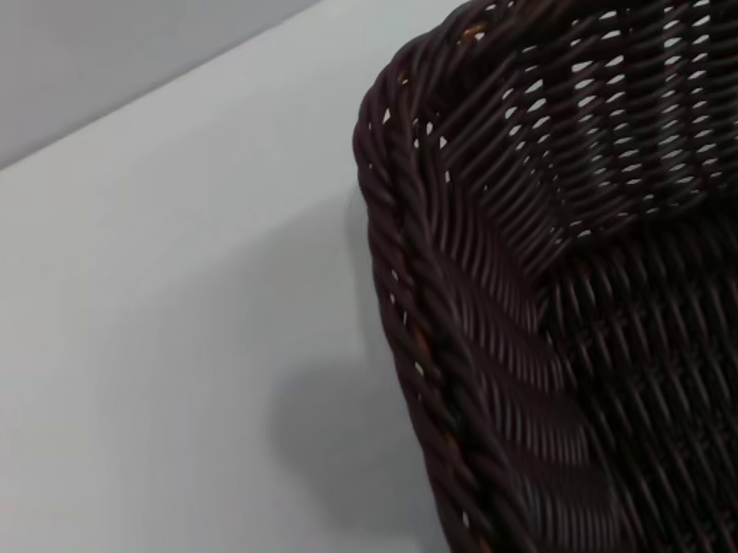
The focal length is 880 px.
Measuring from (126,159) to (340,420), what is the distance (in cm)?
15.1

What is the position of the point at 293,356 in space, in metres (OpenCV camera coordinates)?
(-0.027, 0.029, 0.316)

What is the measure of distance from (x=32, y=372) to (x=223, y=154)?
11.4 centimetres

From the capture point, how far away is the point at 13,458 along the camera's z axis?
316 mm

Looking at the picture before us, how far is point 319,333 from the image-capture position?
31.8 cm

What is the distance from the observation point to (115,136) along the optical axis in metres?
0.376

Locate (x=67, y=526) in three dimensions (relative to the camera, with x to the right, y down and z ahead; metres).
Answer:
(-0.103, 0.085, 0.301)

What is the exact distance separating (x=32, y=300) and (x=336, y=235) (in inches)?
4.85

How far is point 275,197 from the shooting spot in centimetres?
34.8

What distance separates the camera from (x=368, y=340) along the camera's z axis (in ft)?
1.034

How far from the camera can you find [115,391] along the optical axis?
32.2cm

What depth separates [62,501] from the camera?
1.003 ft

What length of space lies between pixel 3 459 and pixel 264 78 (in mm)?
183

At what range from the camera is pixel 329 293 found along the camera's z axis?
325mm

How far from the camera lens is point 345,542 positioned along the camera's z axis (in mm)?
290

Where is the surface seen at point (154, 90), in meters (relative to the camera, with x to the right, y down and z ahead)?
(-0.093, -0.081, 0.382)

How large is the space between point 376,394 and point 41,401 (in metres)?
0.125

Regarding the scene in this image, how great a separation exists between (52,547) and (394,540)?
0.116 meters
